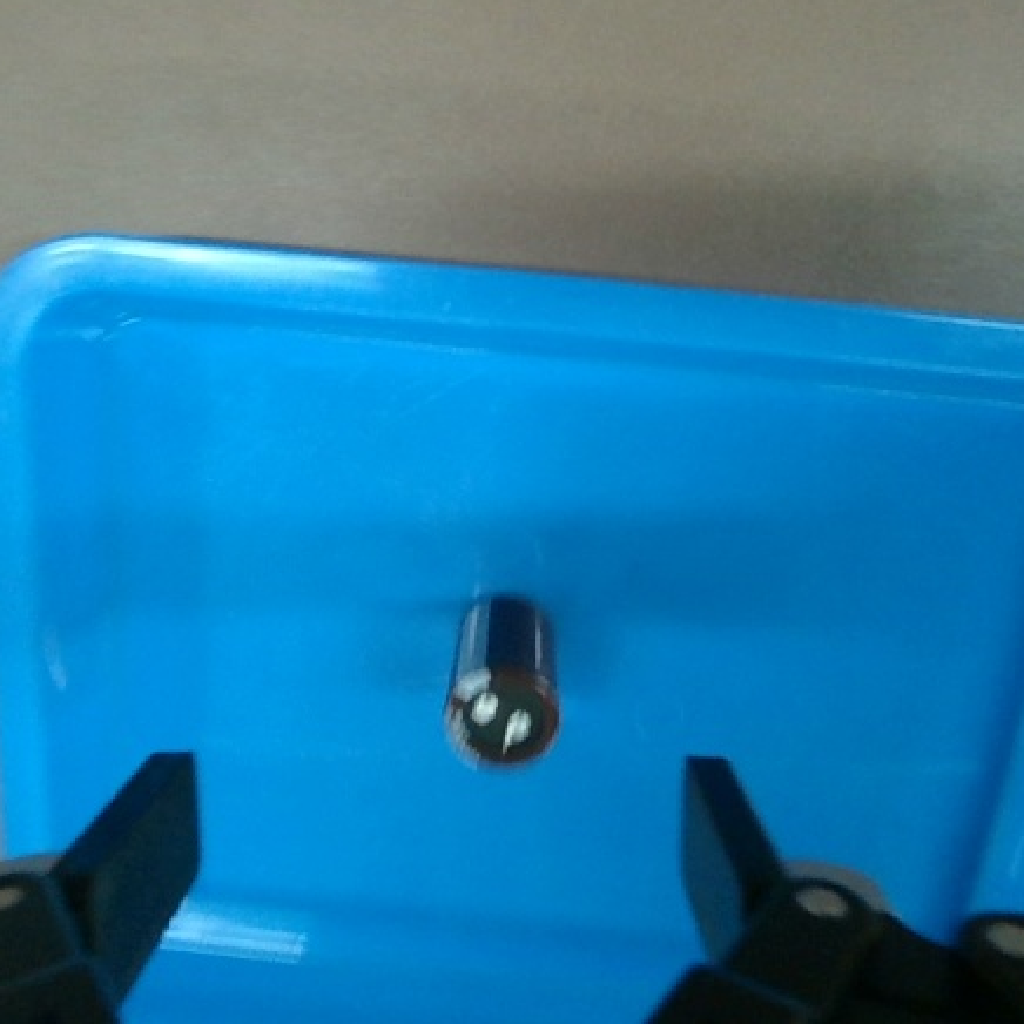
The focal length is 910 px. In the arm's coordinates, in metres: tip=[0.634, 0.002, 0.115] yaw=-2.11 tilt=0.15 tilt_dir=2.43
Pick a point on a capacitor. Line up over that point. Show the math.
Capacitor: pixel (501, 696)
Where the gripper would land: (471, 585)
Offset right in the picture ≈ 0.009 m
Offset up in the picture ≈ -0.013 m
Picture right, in the arm's axes = (cos(yaw), sin(yaw)) = (cos(-2.11), sin(-2.11)) = (-0.513, -0.858)
Picture up, in the arm's axes = (-sin(yaw), cos(yaw)) = (0.858, -0.513)
Move = offset right * picture right + offset up * picture up = 0.009 * (-0.513, -0.858) + (-0.013) * (0.858, -0.513) = (-0.016, -0.001) m
Goal = tip + move = (0.634, 0.002) + (-0.016, -0.001) = (0.618, 0.001) m
Length of the move = sqrt((-0.016)^2 + (-0.001)^2) = 0.016 m
Lined up before the move (within 0.02 m)? 0.016 < 0.02, so yes
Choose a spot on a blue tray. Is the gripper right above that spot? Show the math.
Blue tray: pixel (893, 560)
Where the gripper would land: (471, 585)
Offset right in the picture ≈ 0.126 m
Offset up in the picture ≈ 0.008 m
Picture right, in the arm's axes = (cos(yaw), sin(yaw)) = (cos(-2.11), sin(-2.11)) = (-0.513, -0.858)
Picture up, in the arm's axes = (-sin(yaw), cos(yaw)) = (0.858, -0.513)
Move = offset right * picture right + offset up * picture up = 0.126 * (-0.513, -0.858) + 0.008 * (0.858, -0.513) = (-0.058, -0.112) m
Goal = tip + move = (0.634, 0.002) + (-0.058, -0.112) = (0.576, -0.110) m
Length of the move = sqrt((-0.058)^2 + (-0.112)^2) = 0.126 m
Lined up (within 0.02 m)? 0.126 >= 0.02, so no
